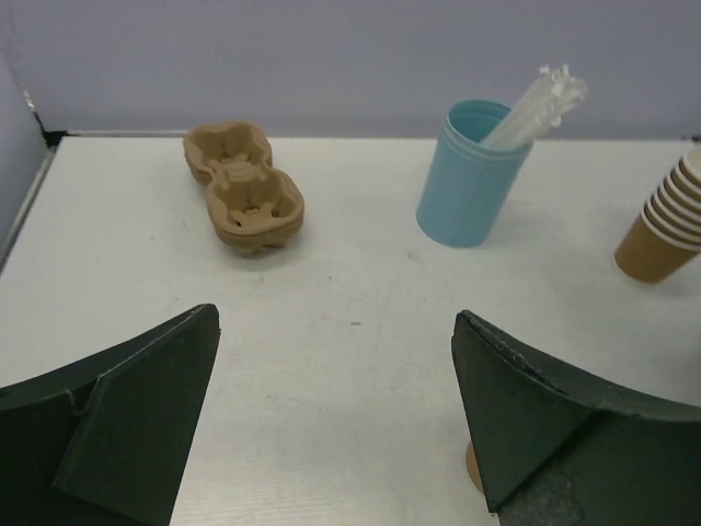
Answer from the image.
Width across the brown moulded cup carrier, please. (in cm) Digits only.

9.3

